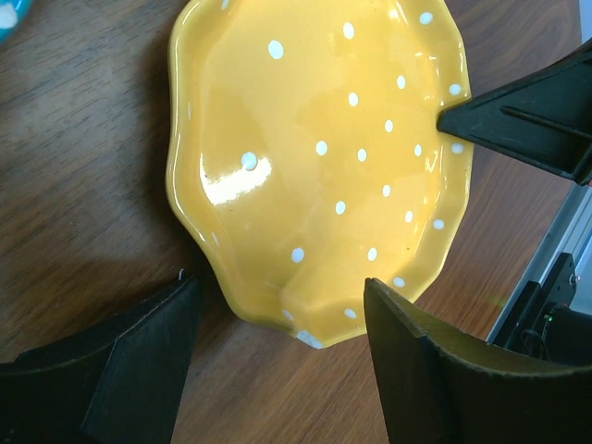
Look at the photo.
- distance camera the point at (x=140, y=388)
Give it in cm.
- 9.0 cm
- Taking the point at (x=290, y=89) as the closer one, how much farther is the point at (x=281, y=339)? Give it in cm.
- 2.4 cm
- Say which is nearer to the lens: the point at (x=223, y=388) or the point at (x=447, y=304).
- The point at (x=223, y=388)
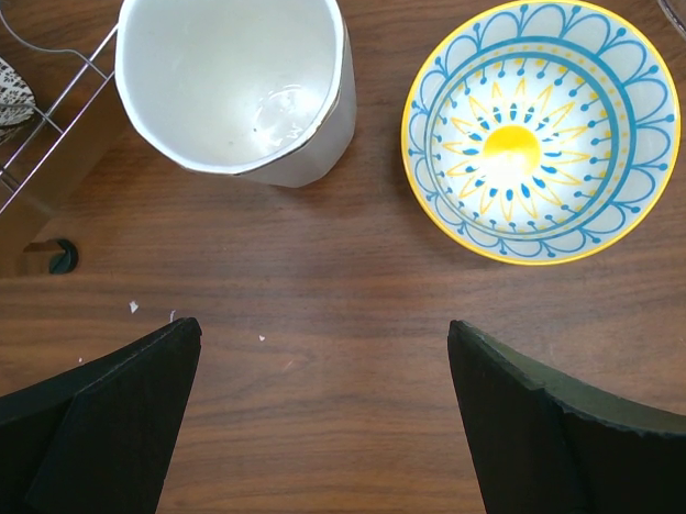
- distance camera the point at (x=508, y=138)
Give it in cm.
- 23.6 cm
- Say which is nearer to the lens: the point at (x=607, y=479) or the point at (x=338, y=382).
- The point at (x=607, y=479)
